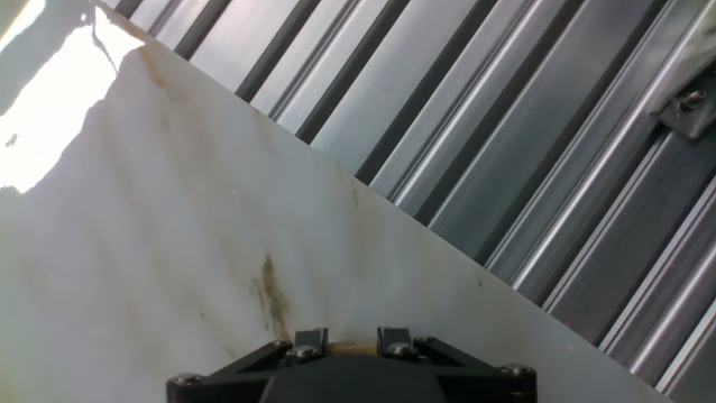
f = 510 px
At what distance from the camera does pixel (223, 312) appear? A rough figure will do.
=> Around 277 mm.
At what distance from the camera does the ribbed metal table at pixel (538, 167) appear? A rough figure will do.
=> Estimated at 279 mm.
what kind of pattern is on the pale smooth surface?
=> brownish marble-like veining
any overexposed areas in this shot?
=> Yes, there's a blown-out white glare patch at the upper left.
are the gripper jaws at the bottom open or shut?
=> They're open, with a gap between the two black fingers.
